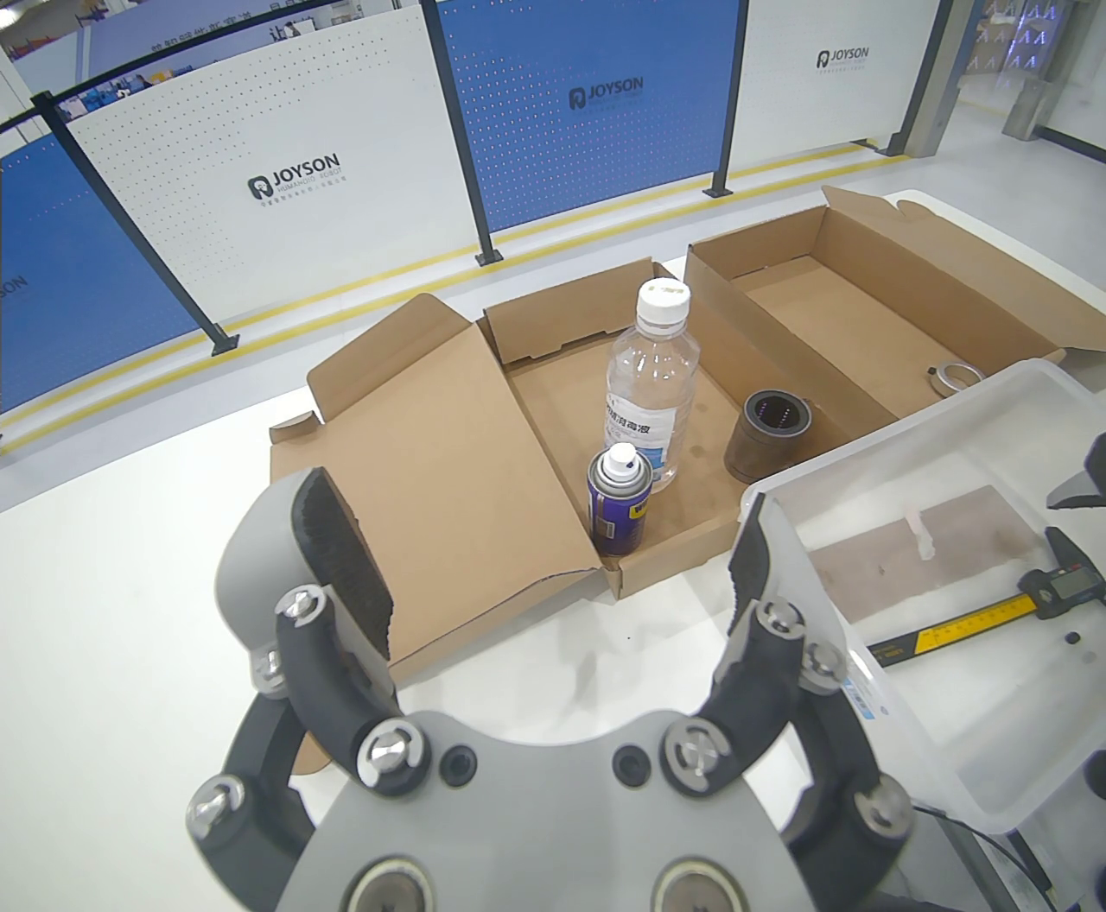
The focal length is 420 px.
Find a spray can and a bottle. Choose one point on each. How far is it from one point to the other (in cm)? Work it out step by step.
Spray can: pixel (618, 502), depth ≈ 27.2 cm
Bottle: pixel (651, 381), depth ≈ 26.9 cm
Gap in the image plane ≈ 8.2 cm
Depth gap = 27.2 − 26.9 = 0.3 cm
Straight-line distance = √(gap in the image plane² + depth gap²) = √(8.2² + 0.3²) = 8.2 cm
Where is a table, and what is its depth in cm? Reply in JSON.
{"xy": [129, 605], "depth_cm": 37.2}
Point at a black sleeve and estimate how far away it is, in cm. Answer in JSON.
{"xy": [769, 431], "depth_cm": 31.3}
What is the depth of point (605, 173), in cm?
218.8
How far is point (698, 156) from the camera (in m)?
2.257
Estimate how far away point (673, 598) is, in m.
0.321
